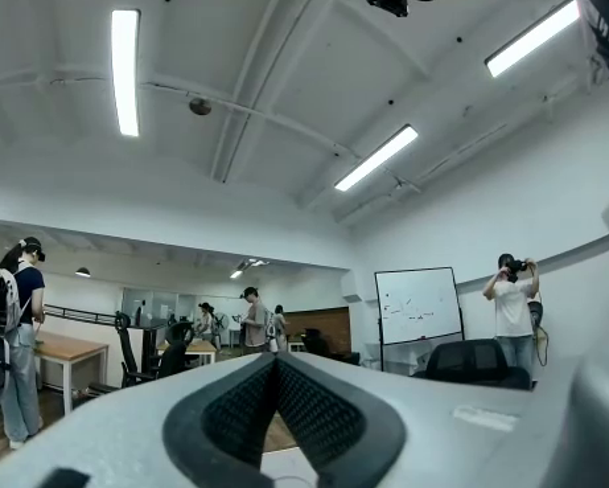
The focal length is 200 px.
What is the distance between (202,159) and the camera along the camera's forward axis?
2.661 meters

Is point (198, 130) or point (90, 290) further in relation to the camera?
point (90, 290)

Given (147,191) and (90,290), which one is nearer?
(147,191)

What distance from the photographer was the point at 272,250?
3.104m

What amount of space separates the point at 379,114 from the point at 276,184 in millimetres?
1901

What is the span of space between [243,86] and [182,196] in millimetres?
1698

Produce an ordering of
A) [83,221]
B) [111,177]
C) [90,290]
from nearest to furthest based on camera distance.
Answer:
[83,221]
[111,177]
[90,290]

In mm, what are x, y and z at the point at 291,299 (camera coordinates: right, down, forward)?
(-347, 1562, 5464)

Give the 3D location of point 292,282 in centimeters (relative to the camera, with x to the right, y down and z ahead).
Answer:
(-32.7, 110.2, 565.7)

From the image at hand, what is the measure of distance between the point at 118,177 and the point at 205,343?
2832 mm

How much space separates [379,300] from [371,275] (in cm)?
136.2

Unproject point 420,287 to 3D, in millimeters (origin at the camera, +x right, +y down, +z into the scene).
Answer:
(1476, 523, 2374)

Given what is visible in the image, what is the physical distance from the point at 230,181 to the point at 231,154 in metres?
0.582

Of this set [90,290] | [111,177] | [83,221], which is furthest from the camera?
[90,290]

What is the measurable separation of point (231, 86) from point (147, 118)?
3.816ft

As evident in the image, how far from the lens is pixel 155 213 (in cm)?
224.7

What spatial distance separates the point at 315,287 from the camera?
4988 millimetres

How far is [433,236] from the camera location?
280.6 centimetres

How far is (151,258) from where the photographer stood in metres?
4.339

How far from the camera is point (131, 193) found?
2.114 meters

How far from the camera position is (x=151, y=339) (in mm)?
1755

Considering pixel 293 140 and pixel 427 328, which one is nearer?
pixel 427 328

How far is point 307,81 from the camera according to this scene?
5.980 feet
